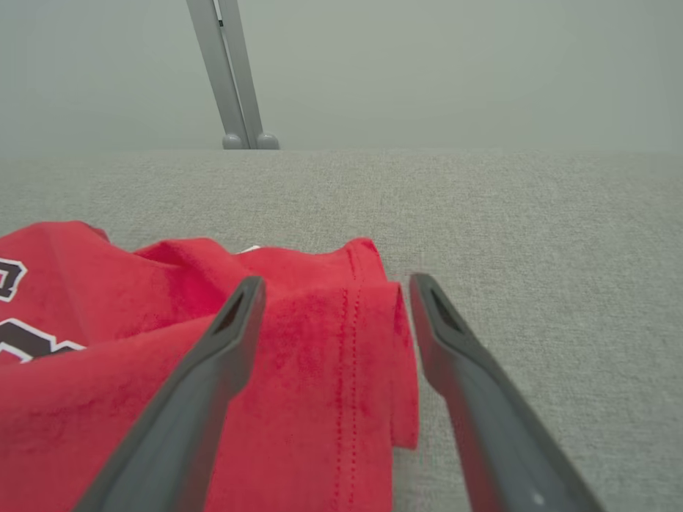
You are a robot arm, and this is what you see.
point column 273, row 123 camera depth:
0.641 m
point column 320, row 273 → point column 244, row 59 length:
0.525 m
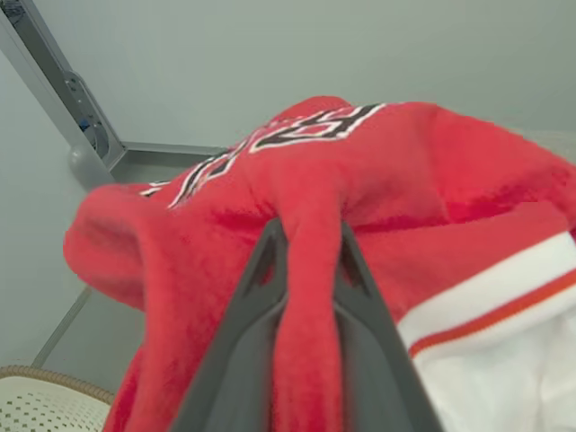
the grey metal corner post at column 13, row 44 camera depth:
0.466 m
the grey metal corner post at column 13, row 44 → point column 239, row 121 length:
0.351 m
